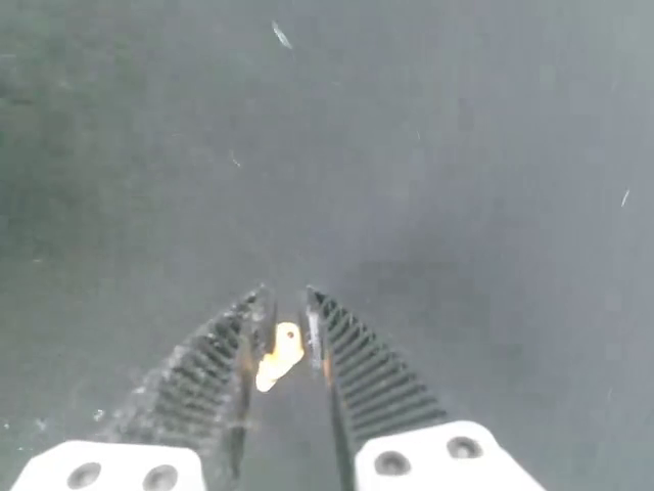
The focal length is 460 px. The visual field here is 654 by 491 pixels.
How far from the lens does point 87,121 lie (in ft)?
0.75

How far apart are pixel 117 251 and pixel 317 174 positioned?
0.367ft

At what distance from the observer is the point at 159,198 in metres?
0.24

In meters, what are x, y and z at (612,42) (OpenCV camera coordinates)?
(0.198, -0.133, 0.314)

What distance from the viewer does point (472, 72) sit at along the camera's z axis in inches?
11.25

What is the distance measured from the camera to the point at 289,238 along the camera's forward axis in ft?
0.84

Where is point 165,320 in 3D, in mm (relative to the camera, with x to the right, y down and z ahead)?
(-80, 42, 239)

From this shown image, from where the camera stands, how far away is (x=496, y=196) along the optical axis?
0.29m

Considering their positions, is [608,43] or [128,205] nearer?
[128,205]

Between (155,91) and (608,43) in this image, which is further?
(608,43)

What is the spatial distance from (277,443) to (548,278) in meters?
0.20

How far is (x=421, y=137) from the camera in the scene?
277 mm

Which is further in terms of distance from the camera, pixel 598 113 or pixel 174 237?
pixel 598 113

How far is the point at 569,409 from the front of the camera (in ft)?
1.01

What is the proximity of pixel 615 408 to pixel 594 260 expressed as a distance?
104 mm

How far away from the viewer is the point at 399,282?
274 millimetres

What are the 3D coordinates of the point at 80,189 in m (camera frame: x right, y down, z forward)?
(-0.118, -0.024, 0.228)

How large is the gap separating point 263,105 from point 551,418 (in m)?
0.27

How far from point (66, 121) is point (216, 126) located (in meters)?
0.07

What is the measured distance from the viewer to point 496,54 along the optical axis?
0.29 metres

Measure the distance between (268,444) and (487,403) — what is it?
0.14 m
